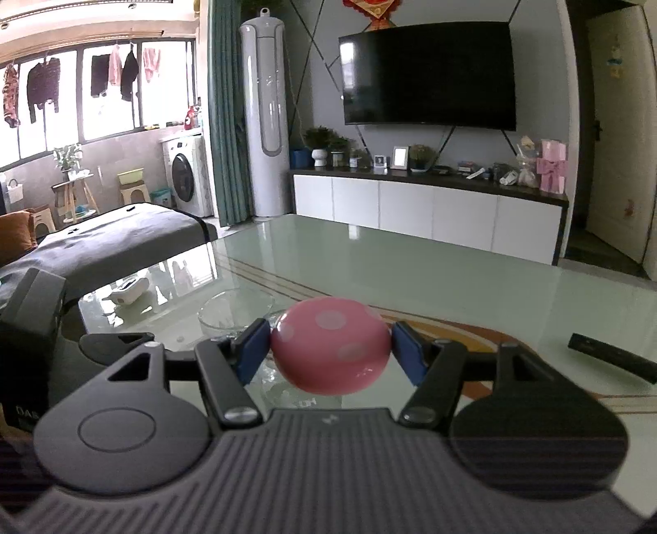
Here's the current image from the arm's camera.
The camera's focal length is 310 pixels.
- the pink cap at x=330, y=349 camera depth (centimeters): 11.5
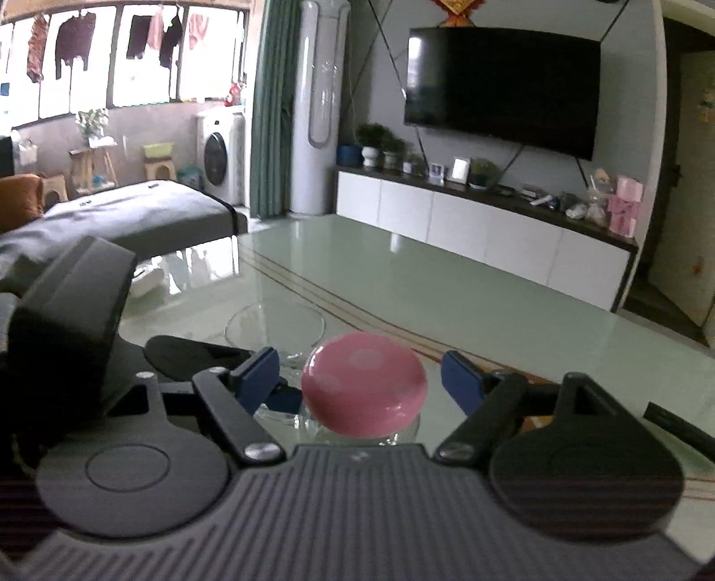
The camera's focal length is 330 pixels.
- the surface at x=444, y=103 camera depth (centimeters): 189.7
